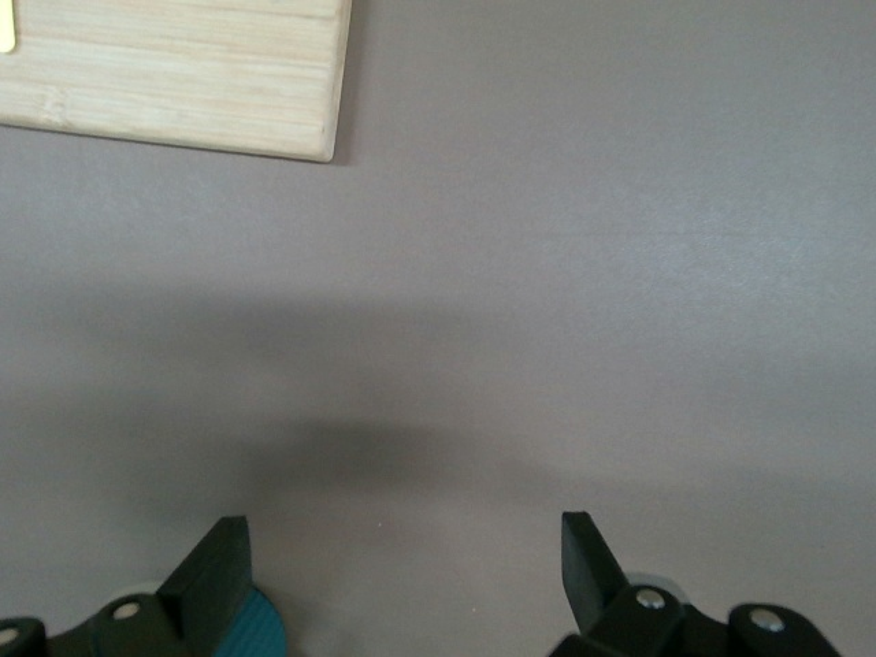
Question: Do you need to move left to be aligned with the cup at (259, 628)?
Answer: yep

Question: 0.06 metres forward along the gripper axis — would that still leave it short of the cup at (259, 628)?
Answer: yep

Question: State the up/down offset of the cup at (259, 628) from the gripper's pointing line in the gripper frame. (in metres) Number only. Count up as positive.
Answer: -0.107

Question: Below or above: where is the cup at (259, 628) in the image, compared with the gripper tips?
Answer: below

